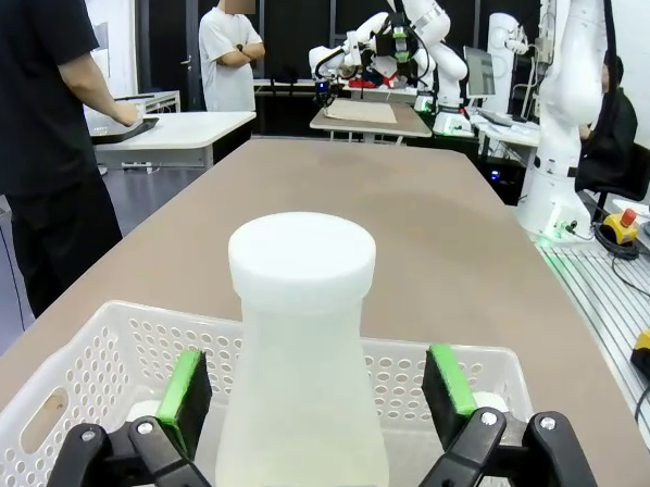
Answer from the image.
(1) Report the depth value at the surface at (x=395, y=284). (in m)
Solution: 0.43 metres
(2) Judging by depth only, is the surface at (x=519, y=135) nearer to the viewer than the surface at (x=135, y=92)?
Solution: yes
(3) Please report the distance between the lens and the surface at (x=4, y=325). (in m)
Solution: 1.56 metres
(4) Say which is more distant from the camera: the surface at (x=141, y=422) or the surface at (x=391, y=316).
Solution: the surface at (x=391, y=316)
